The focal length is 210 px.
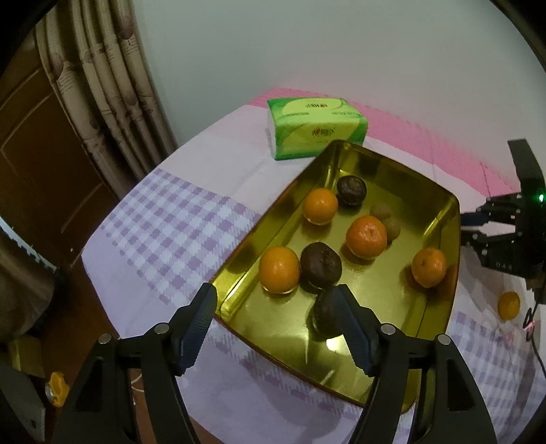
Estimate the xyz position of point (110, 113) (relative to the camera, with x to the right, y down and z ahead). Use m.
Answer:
(-0.705, -0.507, 0.597)

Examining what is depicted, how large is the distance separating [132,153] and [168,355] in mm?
1068

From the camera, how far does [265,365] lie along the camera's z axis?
15.2cm

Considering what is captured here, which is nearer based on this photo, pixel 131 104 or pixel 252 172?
pixel 252 172

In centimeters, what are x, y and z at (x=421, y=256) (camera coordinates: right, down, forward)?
(14.6, 2.5, 16.8)

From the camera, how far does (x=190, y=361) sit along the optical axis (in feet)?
0.222

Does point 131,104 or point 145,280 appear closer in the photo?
point 145,280

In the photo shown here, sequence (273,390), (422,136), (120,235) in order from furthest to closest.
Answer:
(422,136)
(120,235)
(273,390)

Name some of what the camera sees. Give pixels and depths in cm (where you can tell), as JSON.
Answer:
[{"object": "wooden door", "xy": [30, 153]}, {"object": "gold tin tray", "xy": [440, 218], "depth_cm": 20.7}, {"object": "green tissue pack", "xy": [315, 128], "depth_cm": 25.3}]

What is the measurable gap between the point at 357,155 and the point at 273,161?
0.119 meters

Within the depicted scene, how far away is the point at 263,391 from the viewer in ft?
0.457

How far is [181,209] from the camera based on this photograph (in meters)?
0.253

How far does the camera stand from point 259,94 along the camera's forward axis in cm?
54.0

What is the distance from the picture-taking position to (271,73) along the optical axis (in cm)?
46.5

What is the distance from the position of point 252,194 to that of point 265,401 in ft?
0.741

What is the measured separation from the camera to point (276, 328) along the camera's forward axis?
6.75 inches

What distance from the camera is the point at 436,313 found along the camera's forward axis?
133mm

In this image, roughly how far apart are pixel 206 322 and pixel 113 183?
104.7 centimetres
